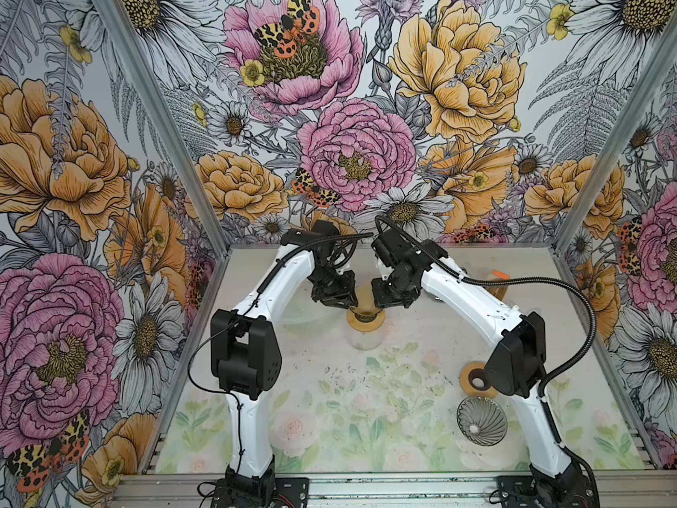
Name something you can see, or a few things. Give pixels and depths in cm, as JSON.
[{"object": "clear glass carafe", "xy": [364, 341], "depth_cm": 100.5}, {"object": "grey glass dripper", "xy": [481, 419], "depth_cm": 82.9}, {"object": "aluminium front rail", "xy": [666, 495], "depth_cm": 76.5}]
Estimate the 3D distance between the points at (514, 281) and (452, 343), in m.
0.469
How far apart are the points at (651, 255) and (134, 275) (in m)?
1.249
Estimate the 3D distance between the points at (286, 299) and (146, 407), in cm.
55.9
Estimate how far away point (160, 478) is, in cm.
78.9
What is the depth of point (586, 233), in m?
1.150
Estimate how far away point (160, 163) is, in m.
0.939
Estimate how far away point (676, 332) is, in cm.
80.3
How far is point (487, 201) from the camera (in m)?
1.152
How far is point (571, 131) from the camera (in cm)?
98.1
